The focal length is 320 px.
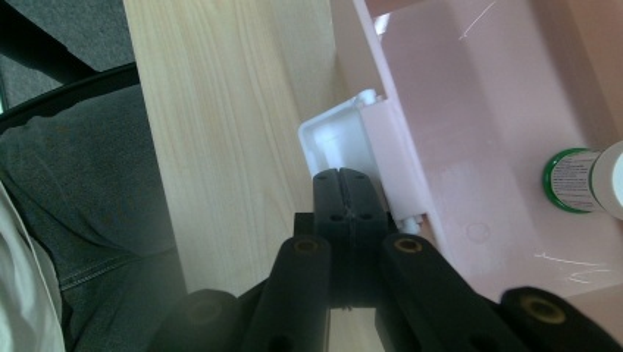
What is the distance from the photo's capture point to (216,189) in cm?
22.1

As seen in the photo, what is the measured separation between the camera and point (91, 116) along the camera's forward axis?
316 millimetres

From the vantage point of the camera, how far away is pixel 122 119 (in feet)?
1.019

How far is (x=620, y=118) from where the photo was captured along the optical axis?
0.188 meters

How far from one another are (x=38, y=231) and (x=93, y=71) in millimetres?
273

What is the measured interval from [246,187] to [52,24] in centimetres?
110.0

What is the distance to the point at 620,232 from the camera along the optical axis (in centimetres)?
18.7

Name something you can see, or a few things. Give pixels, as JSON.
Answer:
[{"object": "green band", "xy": [547, 179]}, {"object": "latch", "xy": [334, 138]}]

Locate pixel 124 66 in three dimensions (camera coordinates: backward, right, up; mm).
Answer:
(-406, -239, 140)

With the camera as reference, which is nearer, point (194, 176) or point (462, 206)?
point (462, 206)

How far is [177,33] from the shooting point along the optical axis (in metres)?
0.229

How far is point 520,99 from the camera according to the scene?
0.644 feet

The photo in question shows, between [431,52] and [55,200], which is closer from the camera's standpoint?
[431,52]

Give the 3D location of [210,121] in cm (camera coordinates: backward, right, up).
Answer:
(-22.4, -7.0, 3.8)

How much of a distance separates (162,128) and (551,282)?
0.273m

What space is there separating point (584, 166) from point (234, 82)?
212mm

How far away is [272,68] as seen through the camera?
0.220 m

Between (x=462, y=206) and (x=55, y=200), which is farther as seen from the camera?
(x=55, y=200)
